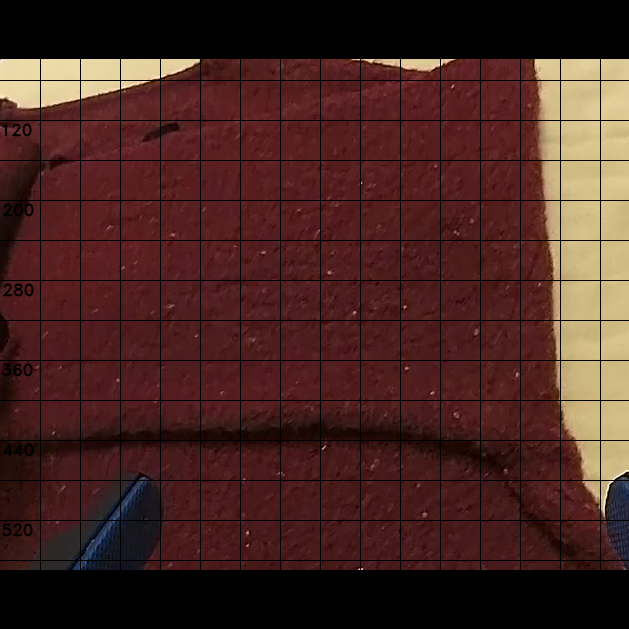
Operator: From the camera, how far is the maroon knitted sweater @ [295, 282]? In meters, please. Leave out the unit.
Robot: 0.197
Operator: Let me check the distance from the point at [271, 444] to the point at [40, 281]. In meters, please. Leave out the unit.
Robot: 0.142
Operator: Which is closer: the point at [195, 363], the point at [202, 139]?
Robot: point at [195, 363]
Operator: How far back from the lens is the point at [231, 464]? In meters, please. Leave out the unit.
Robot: 0.184
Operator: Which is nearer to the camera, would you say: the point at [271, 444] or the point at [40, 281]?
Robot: point at [271, 444]
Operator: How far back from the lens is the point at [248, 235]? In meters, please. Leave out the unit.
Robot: 0.210
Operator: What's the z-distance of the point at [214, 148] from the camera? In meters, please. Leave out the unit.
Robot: 0.233
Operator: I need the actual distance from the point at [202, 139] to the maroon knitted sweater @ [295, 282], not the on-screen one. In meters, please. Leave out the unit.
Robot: 0.094
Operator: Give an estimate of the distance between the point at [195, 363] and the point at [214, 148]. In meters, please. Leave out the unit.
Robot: 0.102
